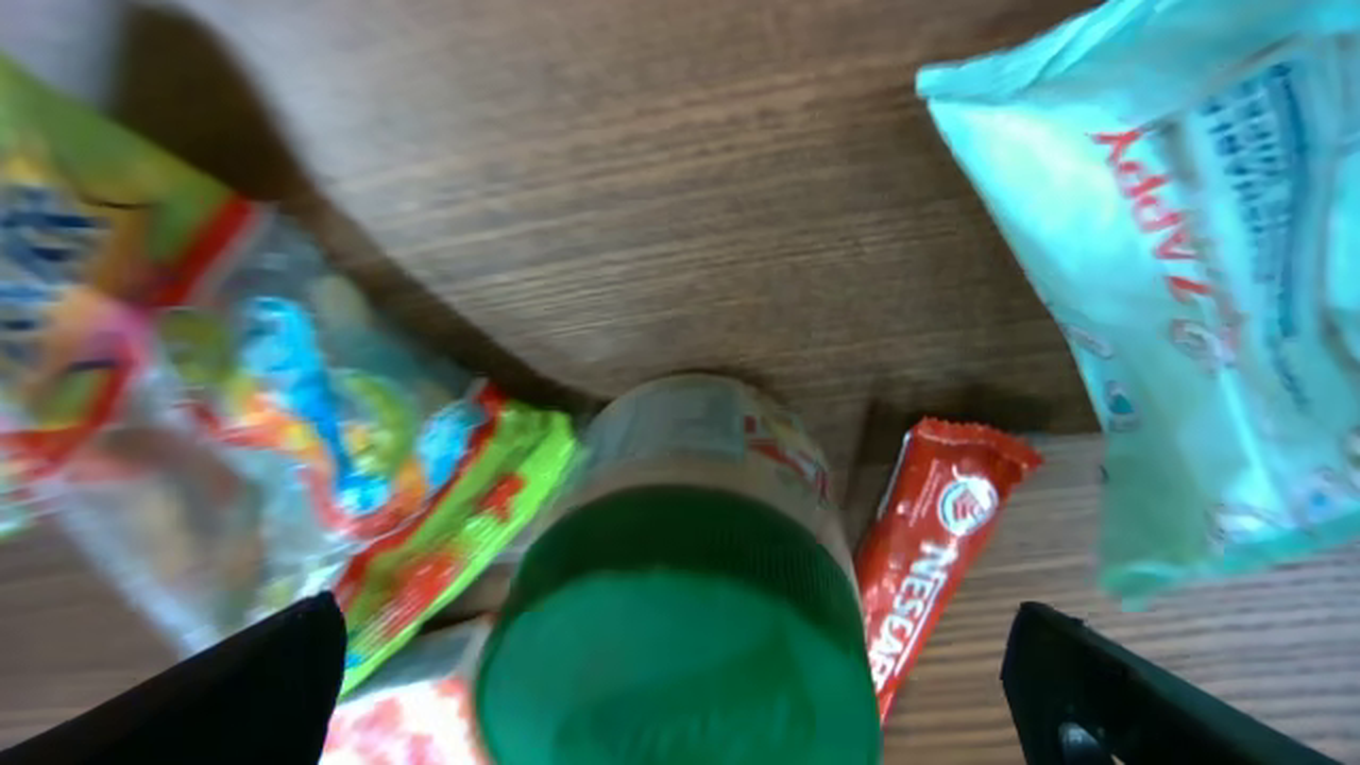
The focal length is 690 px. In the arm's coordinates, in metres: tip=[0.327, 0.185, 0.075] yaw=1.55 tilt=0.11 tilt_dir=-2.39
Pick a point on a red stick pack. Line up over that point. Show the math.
Red stick pack: at (933, 540)
Where the gripper would land: (676, 604)
Gap right in the image ≈ 0.058 m
Gap up in the image ≈ -0.031 m, after correcting for the viewing angle (in raw pixels, the point is above the landing spot)
Image right, in the arm's axes = (cos(yaw), sin(yaw)) = (cos(1.55), sin(1.55)) = (0.021, 1.000)
Image up, in the arm's axes = (-sin(yaw), cos(yaw)) = (-1.000, 0.021)
Move = gap right × image right + gap up × image up = 0.058 × (0.021, 1.000) + (-0.031) × (-1.000, 0.021) = (0.032, 0.057) m
Target = tip + move = (0.327, 0.185) + (0.032, 0.057) = (0.359, 0.242) m
Distance to move = √(0.032² + 0.057²) = 0.065 m
Lined up to begin with (within 0.02 m)? 0.065 ≥ 0.02, so no
